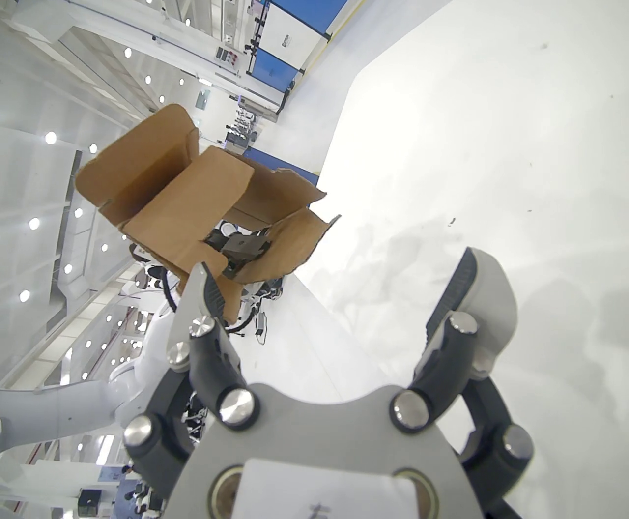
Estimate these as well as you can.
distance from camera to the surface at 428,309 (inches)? Approximately 10.7 in.
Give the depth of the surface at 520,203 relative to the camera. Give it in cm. 21.9 cm, roughly.
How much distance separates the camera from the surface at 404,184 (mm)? Maybe 366 mm.
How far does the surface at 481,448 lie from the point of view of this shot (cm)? The camera is 6.4 cm from the surface at 481,448.
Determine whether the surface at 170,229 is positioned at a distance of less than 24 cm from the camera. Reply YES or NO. YES.
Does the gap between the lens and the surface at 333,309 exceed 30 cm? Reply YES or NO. YES.
